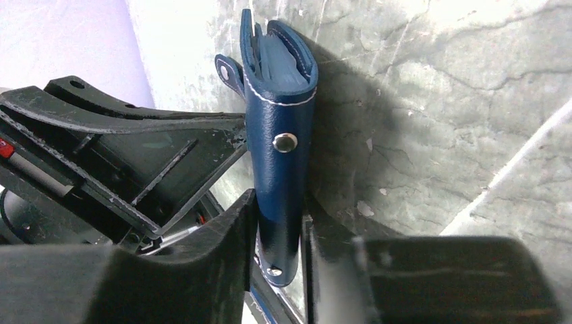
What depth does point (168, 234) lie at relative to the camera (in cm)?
39.1

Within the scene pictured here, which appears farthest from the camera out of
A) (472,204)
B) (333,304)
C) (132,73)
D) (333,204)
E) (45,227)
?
(132,73)

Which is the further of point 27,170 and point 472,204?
point 27,170

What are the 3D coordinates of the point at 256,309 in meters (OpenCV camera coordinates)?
(-0.038, 0.164, 0.321)

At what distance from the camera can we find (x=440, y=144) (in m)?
0.080

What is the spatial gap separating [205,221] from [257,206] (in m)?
0.292

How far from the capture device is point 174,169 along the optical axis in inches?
6.48

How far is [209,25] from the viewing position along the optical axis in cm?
20.3

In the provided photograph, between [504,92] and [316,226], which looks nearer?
[504,92]

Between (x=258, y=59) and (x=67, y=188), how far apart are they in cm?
12.5

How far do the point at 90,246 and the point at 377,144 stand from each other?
3.40 inches

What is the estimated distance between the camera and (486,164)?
0.234 feet

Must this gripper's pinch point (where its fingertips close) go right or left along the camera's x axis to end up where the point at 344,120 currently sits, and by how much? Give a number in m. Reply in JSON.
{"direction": "right", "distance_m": 0.026}

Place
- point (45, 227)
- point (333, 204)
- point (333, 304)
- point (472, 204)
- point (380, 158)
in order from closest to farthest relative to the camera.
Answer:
point (333, 304)
point (472, 204)
point (380, 158)
point (333, 204)
point (45, 227)

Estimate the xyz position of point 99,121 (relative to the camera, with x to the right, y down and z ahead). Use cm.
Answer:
(-10.0, -2.1, 15.1)

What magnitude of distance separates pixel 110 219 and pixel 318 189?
0.115 m

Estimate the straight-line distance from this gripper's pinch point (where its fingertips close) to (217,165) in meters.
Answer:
0.044

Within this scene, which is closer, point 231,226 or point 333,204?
point 231,226

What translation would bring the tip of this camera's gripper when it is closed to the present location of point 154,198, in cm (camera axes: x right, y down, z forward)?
(-7.2, 0.3, 1.7)

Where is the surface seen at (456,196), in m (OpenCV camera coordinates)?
(0.046, 0.010, 0.081)

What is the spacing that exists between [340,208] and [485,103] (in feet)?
0.251

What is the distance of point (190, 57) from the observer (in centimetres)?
26.7

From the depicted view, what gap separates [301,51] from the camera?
10.5 centimetres

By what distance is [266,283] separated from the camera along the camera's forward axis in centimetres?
27.7

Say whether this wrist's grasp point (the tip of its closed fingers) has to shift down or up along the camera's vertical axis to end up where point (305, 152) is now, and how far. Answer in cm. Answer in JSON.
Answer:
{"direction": "up", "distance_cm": 2.1}

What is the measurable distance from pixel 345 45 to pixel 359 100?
0.75 inches

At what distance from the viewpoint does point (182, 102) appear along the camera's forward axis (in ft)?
1.163
